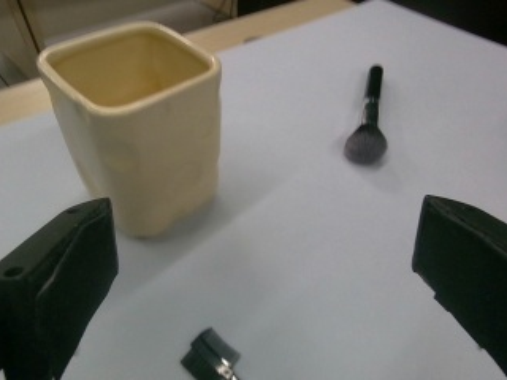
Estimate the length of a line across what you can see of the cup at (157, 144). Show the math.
Actual span ≈ 12.9 cm
Endpoints: (114, 28), (184, 216)
Apparent span = √((184 − 114)² + (216 − 28)²) = 201 px
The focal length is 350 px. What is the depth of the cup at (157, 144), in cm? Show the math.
Depth = focal length × actual span / apparent span = 350 × 12.9 / 201 = 22.5 cm
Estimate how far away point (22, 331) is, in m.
0.061
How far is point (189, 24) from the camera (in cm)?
179.8
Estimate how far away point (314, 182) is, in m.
0.285
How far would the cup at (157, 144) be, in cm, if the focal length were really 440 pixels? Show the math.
Depth = focal length × actual span / apparent span = 440 × 12.9 / 201 = 28.2 cm
